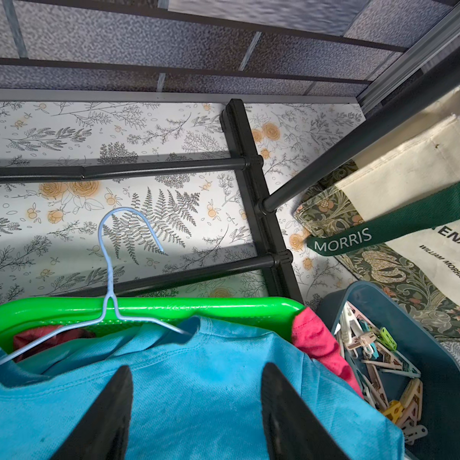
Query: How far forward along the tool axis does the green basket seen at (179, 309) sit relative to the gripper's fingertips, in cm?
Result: That'd be 13.4 cm.
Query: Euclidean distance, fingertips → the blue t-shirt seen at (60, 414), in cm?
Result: My estimate: 16.2 cm.
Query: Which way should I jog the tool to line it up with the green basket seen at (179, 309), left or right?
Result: Going by the photo, left.
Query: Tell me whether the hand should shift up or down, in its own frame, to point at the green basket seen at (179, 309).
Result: You'd move down.
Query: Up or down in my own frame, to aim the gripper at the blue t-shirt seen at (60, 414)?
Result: Shift down.
